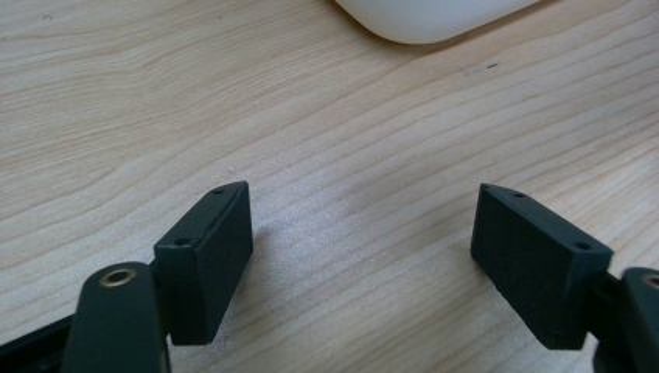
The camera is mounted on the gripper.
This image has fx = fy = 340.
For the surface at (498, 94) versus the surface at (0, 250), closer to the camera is the surface at (0, 250).
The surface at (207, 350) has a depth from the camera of 0.09 meters.
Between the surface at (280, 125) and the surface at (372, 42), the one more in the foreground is the surface at (280, 125).
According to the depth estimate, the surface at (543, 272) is 0.07 meters from the camera.
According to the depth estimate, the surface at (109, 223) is 0.11 meters from the camera.
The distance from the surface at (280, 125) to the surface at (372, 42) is 0.06 meters.
